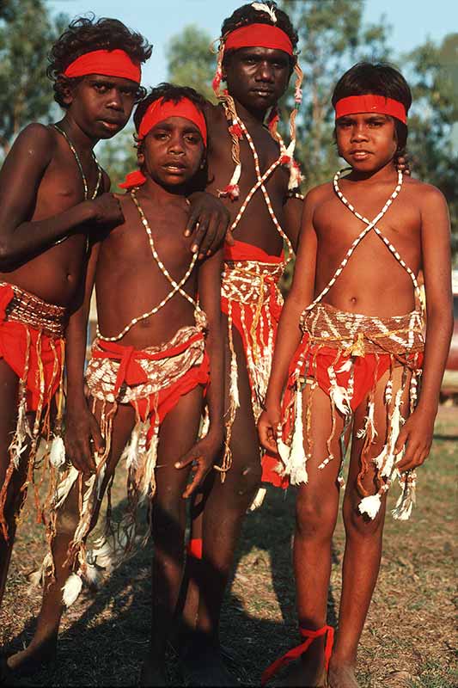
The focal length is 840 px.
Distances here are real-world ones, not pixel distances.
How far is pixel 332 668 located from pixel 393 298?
1.48m

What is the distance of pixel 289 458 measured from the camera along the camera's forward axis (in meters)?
3.35

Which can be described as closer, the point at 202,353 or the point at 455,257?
the point at 202,353

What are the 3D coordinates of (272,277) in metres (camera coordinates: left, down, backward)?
(-0.20, -0.30, -3.84)

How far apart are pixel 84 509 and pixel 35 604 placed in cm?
112

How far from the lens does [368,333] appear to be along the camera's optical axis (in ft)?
10.9

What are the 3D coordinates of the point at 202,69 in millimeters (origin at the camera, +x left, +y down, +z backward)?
(1044, -10764, -32906)

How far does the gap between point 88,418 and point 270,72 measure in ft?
5.80

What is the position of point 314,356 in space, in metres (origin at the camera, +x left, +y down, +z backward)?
(-0.35, 0.05, -3.40)

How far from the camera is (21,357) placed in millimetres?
3174

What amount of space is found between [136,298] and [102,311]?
18 centimetres

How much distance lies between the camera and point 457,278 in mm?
7520

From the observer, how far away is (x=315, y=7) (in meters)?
25.4

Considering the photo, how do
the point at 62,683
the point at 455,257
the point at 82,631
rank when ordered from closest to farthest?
the point at 62,683 → the point at 82,631 → the point at 455,257

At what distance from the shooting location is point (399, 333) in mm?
3305

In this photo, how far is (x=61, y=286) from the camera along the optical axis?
321cm

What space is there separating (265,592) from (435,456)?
475 cm

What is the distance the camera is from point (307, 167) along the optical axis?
72.4 ft

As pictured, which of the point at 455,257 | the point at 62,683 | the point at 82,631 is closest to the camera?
the point at 62,683

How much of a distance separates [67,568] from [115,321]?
99 centimetres

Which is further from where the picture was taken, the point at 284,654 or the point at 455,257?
the point at 455,257

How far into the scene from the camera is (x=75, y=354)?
3354 mm

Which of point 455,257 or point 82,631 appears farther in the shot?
point 455,257
